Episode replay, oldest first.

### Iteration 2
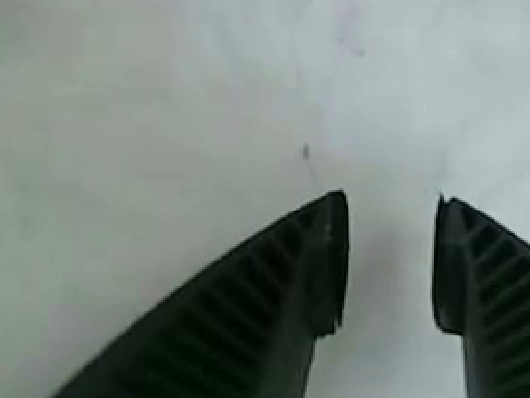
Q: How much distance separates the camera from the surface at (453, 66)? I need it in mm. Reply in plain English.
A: Approximately 157 millimeters.

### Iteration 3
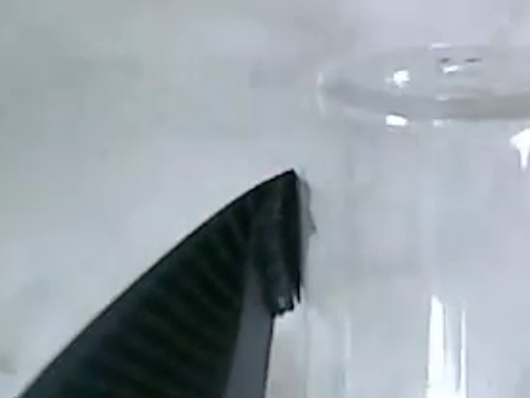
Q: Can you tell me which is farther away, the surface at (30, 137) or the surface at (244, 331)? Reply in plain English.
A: The surface at (30, 137), I'd say.
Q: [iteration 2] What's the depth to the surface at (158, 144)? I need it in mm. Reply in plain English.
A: Around 160 millimeters.
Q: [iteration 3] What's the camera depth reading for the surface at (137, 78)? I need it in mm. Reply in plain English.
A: It's 168 millimeters away.
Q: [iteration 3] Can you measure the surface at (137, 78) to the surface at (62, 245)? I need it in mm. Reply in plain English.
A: roughly 37 millimeters
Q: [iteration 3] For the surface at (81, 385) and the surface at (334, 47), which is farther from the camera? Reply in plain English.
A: My answer is the surface at (334, 47).
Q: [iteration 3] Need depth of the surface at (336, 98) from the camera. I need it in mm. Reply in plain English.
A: The surface at (336, 98) sits about 165 millimeters away.
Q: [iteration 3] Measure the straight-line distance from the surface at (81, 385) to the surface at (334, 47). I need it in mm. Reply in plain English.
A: The distance is about 86 millimeters.
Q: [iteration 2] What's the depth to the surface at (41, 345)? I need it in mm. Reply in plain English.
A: The camera is 162 millimeters from the surface at (41, 345).
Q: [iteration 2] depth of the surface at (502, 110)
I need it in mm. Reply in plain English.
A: Approximately 157 millimeters.
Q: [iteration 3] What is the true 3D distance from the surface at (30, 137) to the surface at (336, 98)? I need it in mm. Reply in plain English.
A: Somewhere around 58 millimeters.
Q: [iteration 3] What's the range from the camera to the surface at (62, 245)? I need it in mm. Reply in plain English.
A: Approximately 179 millimeters.
